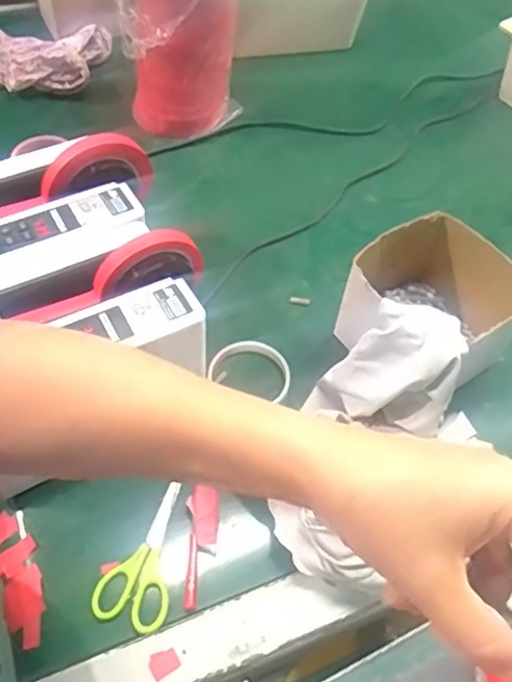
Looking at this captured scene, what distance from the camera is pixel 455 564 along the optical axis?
0.217 m

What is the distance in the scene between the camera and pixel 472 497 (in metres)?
0.214

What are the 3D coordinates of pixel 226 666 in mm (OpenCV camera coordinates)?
(-23, 251, 494)

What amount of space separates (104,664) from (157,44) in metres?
0.648

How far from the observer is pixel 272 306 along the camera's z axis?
2.311ft

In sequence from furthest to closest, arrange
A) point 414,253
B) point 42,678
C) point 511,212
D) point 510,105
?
point 510,105
point 511,212
point 414,253
point 42,678

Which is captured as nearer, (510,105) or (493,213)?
(493,213)

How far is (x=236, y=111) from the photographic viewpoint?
34.88 inches

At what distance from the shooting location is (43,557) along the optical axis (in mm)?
538

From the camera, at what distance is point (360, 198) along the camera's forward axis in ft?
2.654

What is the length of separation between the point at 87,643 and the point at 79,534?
0.285 feet

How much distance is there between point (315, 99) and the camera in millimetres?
927

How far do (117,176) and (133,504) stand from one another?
1.047 ft

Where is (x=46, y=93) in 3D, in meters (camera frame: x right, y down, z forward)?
(-0.314, -0.372, 0.900)

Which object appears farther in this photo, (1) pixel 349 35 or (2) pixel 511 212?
(1) pixel 349 35

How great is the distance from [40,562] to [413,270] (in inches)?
18.35

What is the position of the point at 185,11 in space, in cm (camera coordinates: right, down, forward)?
(-8.3, -38.8, 70.3)

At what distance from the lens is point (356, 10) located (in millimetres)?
958

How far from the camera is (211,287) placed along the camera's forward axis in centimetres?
70.2

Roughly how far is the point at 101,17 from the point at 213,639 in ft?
2.883

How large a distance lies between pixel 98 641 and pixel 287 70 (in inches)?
32.86

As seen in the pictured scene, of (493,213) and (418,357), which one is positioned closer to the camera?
(418,357)

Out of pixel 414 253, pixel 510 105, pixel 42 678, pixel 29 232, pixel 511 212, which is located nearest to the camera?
pixel 42 678
